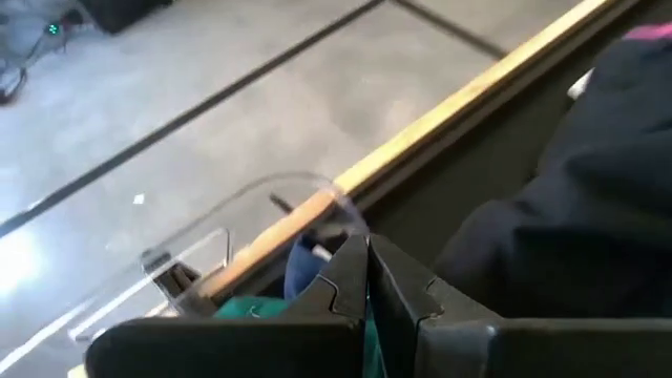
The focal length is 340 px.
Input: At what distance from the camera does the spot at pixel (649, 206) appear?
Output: 0.16 meters.
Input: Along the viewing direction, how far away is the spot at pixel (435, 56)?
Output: 1.53 meters.
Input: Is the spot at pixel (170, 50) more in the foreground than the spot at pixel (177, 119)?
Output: No.
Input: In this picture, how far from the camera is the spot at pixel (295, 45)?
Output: 1.79 meters.
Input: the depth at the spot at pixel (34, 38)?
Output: 2.35 meters.
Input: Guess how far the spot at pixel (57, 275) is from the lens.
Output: 1.33 meters.
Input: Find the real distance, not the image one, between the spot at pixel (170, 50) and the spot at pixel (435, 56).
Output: 1.53 meters.
